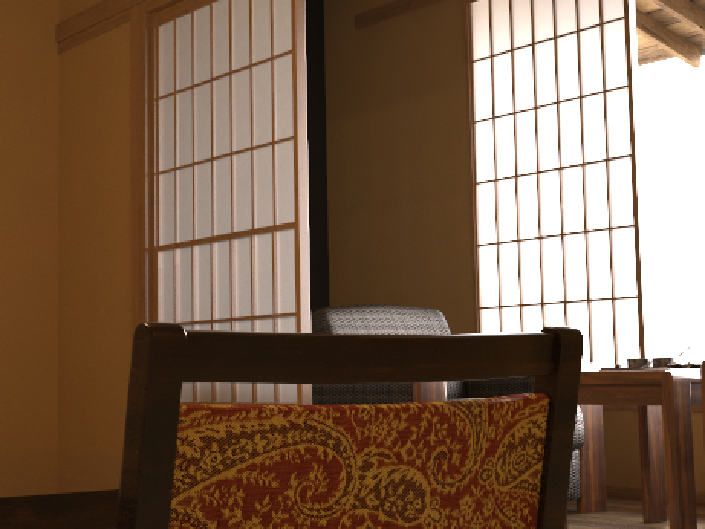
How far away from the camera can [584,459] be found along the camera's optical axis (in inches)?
193

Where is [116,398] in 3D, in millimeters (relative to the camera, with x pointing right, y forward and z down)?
(-936, 5382, 531)

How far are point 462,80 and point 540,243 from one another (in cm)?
94

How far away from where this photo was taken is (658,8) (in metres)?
7.06

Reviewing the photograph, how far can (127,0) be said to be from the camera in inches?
212

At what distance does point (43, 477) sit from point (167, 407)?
41.8 inches

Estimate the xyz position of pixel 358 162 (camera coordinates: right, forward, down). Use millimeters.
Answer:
(31, 6957, -523)

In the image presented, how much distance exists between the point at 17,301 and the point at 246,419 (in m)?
4.83

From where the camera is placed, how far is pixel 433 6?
652 centimetres

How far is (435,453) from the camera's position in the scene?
121cm

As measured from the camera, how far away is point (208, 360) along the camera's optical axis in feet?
3.54

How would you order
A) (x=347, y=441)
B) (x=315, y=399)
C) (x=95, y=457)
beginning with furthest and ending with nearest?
(x=315, y=399) → (x=95, y=457) → (x=347, y=441)

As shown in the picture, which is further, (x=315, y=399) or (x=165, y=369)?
(x=315, y=399)

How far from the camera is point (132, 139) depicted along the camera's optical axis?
534 centimetres

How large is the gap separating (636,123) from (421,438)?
4502 millimetres

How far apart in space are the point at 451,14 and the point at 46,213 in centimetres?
212

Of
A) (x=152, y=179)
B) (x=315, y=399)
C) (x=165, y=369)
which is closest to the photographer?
(x=165, y=369)

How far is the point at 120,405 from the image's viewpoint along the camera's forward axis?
5.36 metres

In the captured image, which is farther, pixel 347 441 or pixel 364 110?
pixel 364 110

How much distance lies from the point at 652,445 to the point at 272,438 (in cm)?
363

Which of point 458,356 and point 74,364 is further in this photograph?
point 74,364

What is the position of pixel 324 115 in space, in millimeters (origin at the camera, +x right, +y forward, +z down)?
(-147, 7193, -794)

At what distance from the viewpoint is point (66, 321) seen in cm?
577
